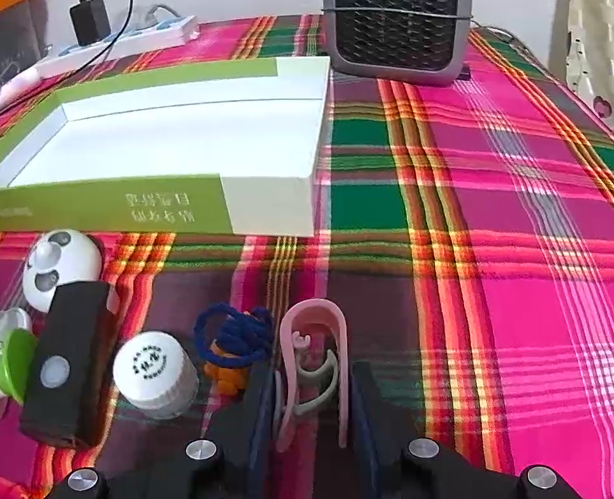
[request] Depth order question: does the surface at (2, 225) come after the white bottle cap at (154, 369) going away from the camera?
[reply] Yes
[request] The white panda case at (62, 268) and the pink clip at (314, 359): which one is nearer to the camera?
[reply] Looks like the pink clip.
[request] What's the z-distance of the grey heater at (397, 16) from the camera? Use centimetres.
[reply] Depth: 25.8 centimetres.
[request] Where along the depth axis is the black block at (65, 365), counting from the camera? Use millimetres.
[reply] Roughly 114 millimetres from the viewpoint.
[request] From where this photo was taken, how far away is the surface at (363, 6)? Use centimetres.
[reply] Its depth is about 25.9 centimetres.
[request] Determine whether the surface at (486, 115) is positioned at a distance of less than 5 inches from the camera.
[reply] No
